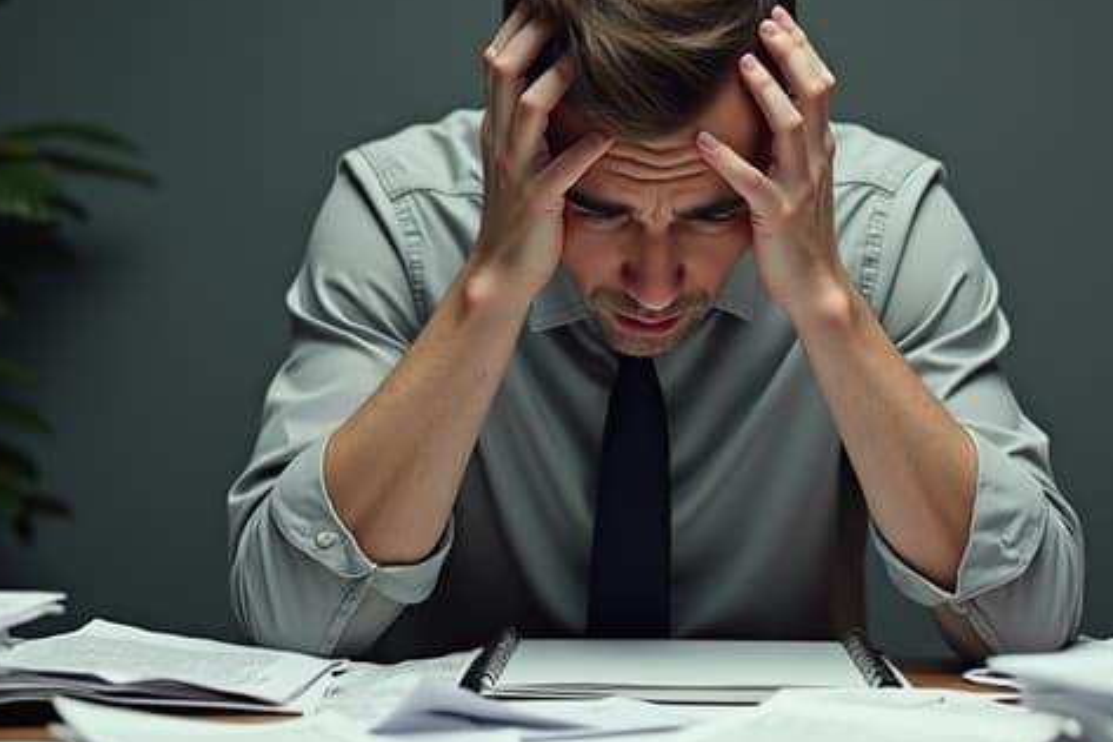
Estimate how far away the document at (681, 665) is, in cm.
113.0
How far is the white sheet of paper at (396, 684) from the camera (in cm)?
110.1
